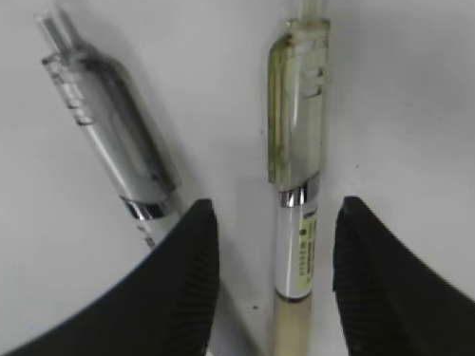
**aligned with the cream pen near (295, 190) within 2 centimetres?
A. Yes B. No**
A

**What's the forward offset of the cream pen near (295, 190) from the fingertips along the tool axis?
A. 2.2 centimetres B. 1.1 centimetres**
B

